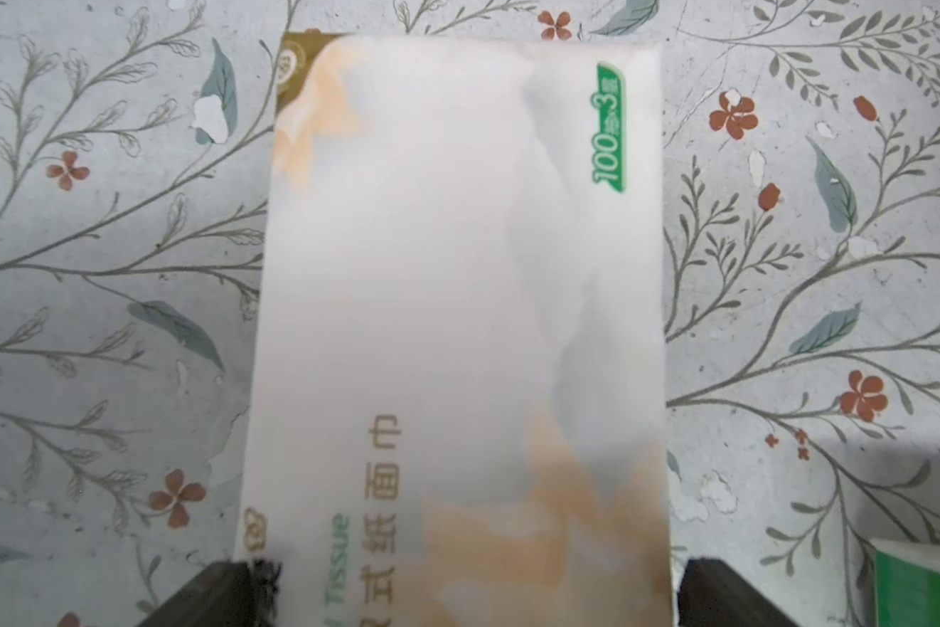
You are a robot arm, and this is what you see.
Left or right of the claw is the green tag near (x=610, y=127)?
Right.
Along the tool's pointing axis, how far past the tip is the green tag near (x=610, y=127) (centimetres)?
4.6cm.
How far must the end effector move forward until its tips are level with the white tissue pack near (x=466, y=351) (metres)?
0.019m.
